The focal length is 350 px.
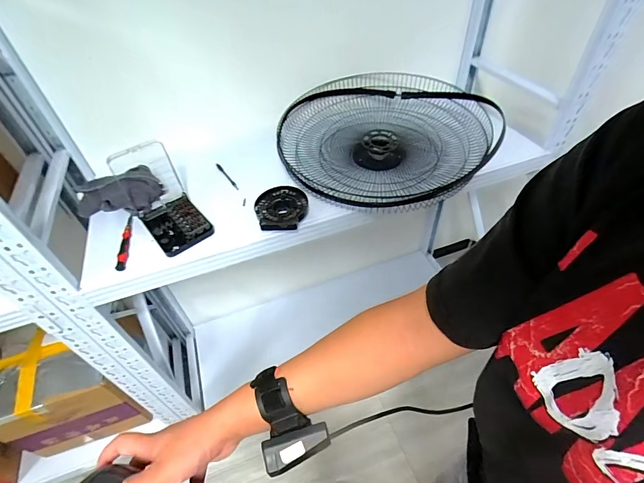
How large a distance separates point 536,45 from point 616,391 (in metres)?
1.158

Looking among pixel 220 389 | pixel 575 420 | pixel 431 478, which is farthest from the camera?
pixel 220 389

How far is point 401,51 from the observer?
108.4cm

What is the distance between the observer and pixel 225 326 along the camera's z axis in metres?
1.543

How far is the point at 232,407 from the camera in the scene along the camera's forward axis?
14.91 inches

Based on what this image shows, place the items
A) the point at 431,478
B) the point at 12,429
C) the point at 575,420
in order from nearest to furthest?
1. the point at 575,420
2. the point at 12,429
3. the point at 431,478

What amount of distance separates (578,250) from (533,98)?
111.9cm

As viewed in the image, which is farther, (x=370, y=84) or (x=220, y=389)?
(x=220, y=389)

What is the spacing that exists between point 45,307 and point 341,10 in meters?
0.807

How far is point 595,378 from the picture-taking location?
23.1cm

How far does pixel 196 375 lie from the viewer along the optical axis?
1462mm

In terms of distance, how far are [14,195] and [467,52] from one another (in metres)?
1.341

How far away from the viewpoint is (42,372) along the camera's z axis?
1.044 meters

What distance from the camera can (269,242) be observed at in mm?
761

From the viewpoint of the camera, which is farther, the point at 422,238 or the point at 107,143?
the point at 422,238

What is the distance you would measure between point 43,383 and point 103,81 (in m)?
0.871

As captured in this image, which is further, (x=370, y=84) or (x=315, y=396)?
(x=370, y=84)

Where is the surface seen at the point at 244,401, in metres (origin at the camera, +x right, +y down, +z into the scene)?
(-0.083, 0.172, 0.379)

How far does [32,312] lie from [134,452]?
0.466 meters

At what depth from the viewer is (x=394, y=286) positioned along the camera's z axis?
1809 mm

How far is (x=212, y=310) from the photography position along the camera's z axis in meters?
1.484

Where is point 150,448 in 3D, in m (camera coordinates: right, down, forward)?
(-0.182, 0.220, 0.376)

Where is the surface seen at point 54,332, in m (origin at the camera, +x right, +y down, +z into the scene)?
(-0.552, 0.187, 0.732)
